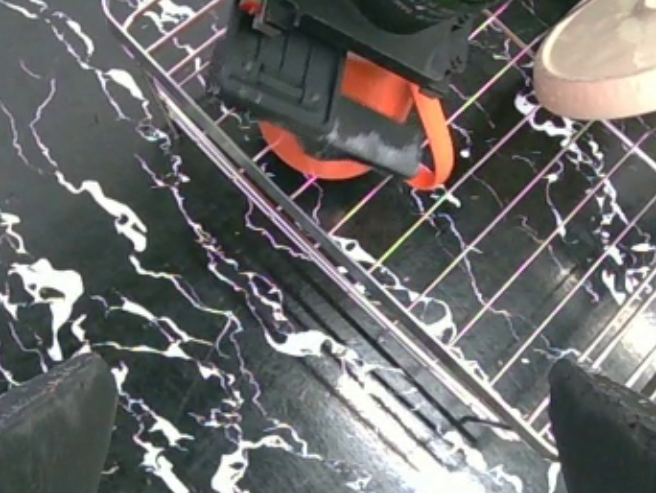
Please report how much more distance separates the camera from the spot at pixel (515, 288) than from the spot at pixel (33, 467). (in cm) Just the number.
33.6
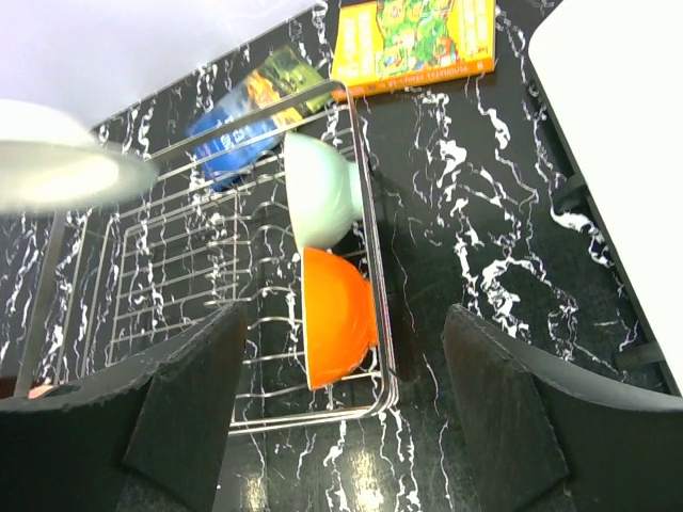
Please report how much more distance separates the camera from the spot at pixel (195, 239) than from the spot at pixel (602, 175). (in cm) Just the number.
22.1
